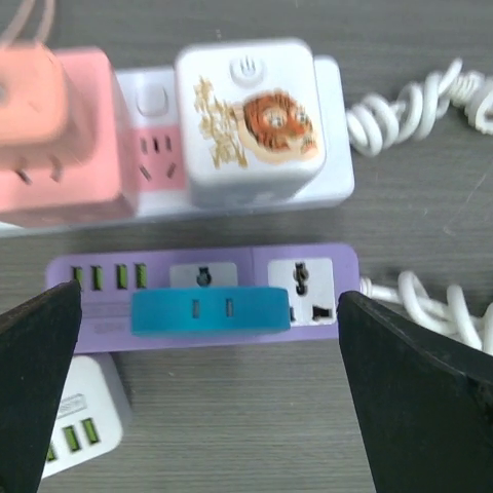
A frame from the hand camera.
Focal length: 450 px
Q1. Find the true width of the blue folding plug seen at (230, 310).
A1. Close to 1.8 centimetres.

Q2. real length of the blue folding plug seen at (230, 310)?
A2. About 6.0 centimetres.

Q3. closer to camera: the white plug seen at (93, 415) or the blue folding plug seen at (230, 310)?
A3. Should be the blue folding plug.

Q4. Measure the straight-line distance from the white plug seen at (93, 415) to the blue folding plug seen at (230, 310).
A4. Estimated: 9.9 centimetres.

